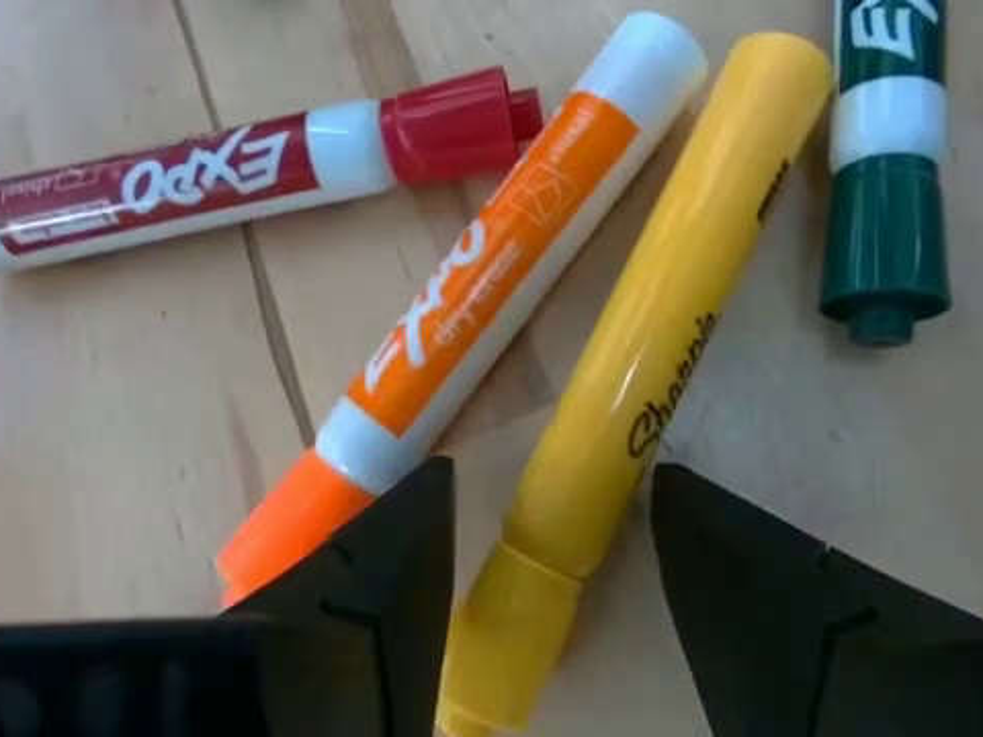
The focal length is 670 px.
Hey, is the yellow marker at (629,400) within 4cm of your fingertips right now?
yes

